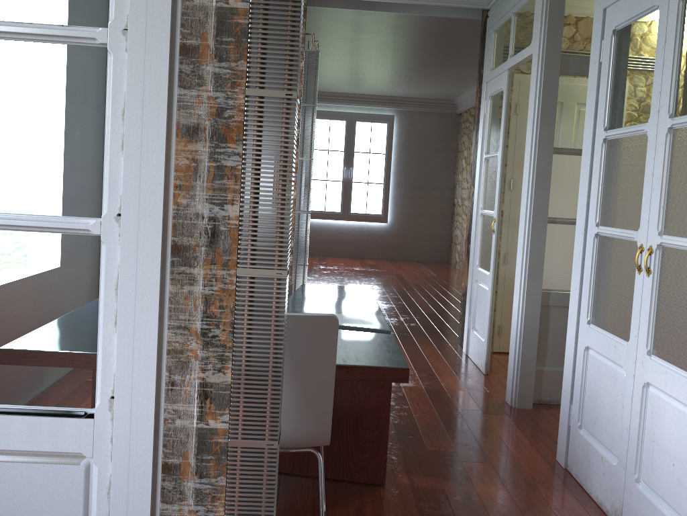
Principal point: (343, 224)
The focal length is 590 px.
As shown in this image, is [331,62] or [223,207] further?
[331,62]

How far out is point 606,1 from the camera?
2713mm

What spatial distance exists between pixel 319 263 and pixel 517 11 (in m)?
6.52

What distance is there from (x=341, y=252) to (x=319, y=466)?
9.20 meters

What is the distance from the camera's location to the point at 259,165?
1.40m

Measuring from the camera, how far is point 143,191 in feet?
4.42

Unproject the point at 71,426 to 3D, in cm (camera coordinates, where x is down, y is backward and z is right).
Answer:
(47, -139, -64)

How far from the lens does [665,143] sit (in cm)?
220

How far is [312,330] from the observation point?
173 centimetres

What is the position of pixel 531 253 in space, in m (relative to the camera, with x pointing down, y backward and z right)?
(0.17, -3.60, 1.14)

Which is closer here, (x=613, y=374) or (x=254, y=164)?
(x=254, y=164)

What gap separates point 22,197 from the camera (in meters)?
1.37

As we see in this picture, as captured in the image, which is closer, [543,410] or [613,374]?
[613,374]

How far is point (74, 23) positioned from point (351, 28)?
536 centimetres

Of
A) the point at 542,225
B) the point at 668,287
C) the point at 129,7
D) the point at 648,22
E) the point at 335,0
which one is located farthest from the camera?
the point at 335,0

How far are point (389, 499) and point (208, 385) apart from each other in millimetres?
1455

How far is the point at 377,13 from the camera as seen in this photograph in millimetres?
5805

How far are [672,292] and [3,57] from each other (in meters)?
2.19

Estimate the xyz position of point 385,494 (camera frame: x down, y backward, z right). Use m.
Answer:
(1.15, -2.53, 0.18)

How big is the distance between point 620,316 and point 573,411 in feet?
2.03

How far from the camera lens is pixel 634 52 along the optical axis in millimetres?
2488

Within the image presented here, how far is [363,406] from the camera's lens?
2587 mm

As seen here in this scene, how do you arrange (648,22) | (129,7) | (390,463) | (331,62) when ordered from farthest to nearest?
(331,62)
(390,463)
(648,22)
(129,7)
